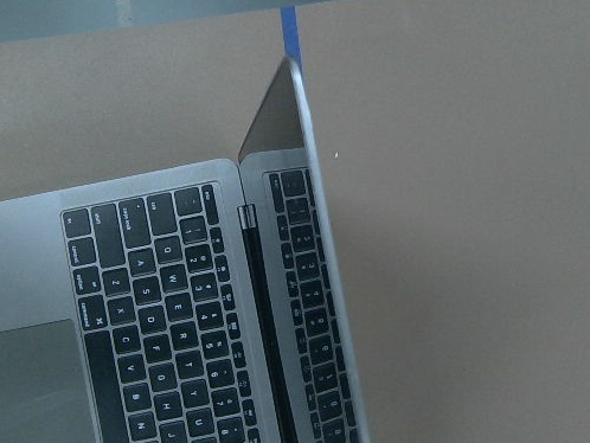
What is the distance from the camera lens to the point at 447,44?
1.216 ft

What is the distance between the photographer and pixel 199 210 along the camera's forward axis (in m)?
0.356

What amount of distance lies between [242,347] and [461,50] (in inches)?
9.75

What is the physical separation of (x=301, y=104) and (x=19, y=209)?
26.7 centimetres

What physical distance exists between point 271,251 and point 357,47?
6.09 inches

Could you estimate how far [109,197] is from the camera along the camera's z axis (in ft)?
1.169

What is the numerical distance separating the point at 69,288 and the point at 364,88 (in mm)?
233

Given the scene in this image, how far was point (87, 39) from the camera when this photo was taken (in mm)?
375

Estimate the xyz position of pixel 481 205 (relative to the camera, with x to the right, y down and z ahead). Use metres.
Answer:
(0.126, -0.011, 0.370)

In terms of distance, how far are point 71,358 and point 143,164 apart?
132 millimetres

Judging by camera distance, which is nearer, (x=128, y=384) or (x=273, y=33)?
(x=128, y=384)

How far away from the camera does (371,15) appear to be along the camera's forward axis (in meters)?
0.372

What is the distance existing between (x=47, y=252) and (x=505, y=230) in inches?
11.79

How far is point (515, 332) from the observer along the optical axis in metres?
0.371

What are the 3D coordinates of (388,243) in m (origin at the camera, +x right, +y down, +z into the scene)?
(0.063, 0.015, 0.373)

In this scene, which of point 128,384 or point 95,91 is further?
point 95,91

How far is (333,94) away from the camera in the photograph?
14.70 inches

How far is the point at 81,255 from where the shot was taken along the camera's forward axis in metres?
0.351

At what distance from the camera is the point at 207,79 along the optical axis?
0.374m

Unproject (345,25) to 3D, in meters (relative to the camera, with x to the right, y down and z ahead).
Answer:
(0.034, -0.134, 0.373)
